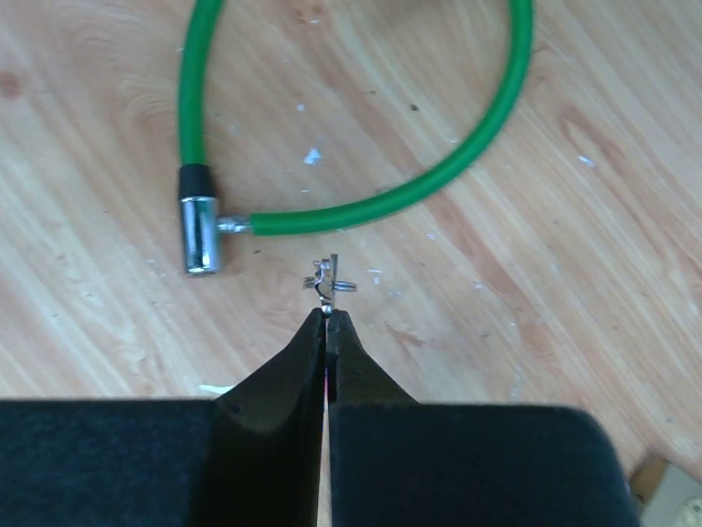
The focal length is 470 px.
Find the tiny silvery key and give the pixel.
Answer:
(328,281)

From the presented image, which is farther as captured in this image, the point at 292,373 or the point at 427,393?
the point at 427,393

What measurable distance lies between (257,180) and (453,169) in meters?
0.110

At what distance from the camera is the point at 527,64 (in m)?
0.263

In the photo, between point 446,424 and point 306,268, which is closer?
point 446,424

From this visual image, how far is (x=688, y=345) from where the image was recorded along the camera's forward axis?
0.909 feet

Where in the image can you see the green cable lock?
(383, 203)

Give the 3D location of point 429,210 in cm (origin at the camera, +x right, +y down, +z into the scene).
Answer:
(4.5, -3.0, 27.0)

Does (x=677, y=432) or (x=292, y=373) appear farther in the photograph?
(x=677, y=432)

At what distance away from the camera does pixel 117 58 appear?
0.262 m

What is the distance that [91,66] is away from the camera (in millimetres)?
261

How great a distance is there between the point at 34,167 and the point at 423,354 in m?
0.240

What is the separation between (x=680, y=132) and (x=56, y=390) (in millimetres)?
389

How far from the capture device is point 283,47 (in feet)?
0.878

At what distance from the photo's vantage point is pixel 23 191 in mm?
257

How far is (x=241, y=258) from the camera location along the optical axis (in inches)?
10.36

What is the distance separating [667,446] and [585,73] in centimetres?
22.5

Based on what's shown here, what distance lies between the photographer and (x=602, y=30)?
279mm

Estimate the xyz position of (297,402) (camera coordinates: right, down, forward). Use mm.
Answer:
(-9, 23, 79)
